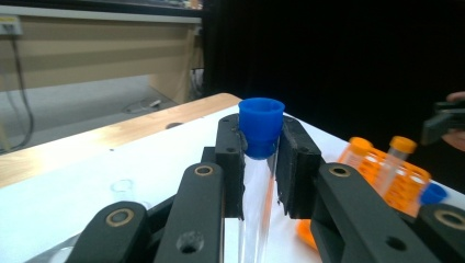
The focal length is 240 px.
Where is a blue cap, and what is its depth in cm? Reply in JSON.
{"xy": [261, 125], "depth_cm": 8.7}
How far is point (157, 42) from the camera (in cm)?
158.6
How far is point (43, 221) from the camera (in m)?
0.258
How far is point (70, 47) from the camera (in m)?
1.250
